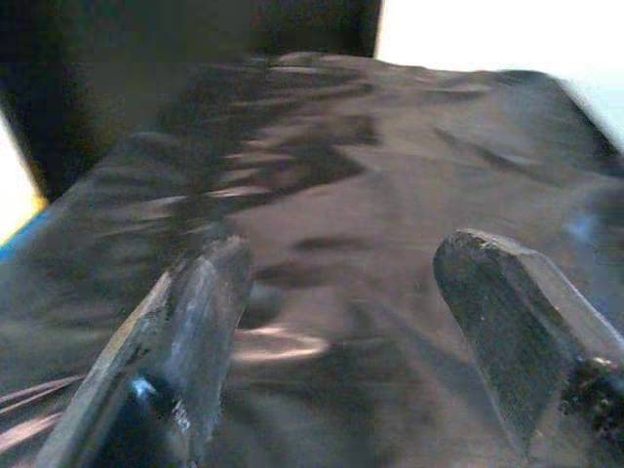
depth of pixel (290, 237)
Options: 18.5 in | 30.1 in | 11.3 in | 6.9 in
11.3 in
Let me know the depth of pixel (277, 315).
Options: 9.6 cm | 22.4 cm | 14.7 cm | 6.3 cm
22.4 cm
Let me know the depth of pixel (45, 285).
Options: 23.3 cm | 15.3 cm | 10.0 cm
23.3 cm
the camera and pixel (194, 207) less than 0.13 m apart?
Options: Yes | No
No
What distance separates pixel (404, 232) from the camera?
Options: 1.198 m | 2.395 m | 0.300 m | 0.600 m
0.300 m
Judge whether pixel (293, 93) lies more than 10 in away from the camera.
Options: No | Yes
Yes
